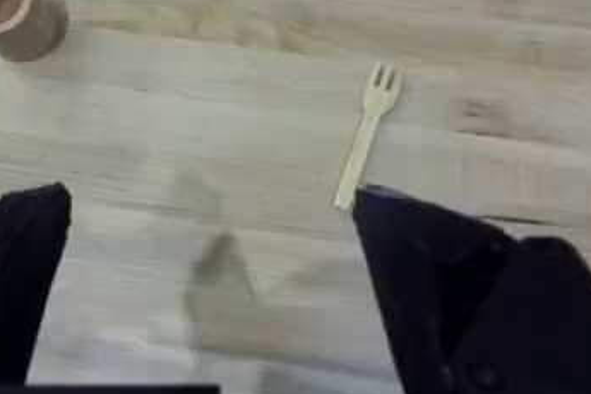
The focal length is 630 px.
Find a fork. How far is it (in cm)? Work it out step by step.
Location: (386, 79)
Endpoints: (334, 203), (391, 69)
Apparent size = sqrt((391 - 334)^2 + (203 - 69)^2) = 146 px
Actual size: about 11.0 cm
Distance = focal length * actual size / apparent size = 630 * 11.0 / 146 = 47.5 cm
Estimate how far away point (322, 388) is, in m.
0.43
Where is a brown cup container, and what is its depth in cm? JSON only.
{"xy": [14, 11], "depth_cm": 47.4}
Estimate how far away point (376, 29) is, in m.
0.47
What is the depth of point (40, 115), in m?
0.48
